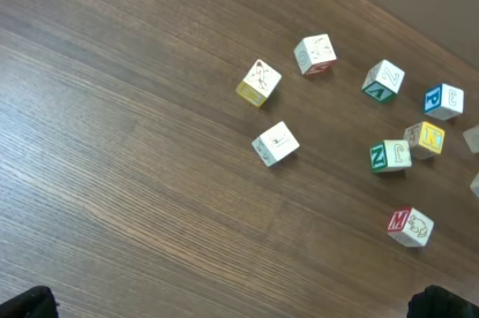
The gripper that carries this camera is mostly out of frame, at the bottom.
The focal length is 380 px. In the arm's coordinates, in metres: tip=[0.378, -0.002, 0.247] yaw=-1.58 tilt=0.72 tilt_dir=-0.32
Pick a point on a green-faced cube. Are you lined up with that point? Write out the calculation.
Green-faced cube: at (390, 151)
Going straight down, the gripper lands at: (165, 271)
Gap right in the picture ≈ 0.223 m
Gap up in the picture ≈ 0.122 m
Picture right, in the arm's axes = (cos(yaw), sin(yaw)) = (cos(-1.58), sin(-1.58)) = (-0.009, -1.000)
Picture up, in the arm's axes = (-sin(yaw), cos(yaw)) = (1.000, -0.009)
Move = gap right · picture right + gap up · picture up = 0.223 · (-0.009, -1.000) + 0.122 · (1.000, -0.009) = (0.120, -0.224) m
Target = tip + move = (0.378, -0.002) + (0.120, -0.224) = (0.498, -0.226) m
Length of the move = √(0.120² + (-0.224)²) = 0.254 m
Lined up (within 0.02 m)? 0.254 ≥ 0.02, so no
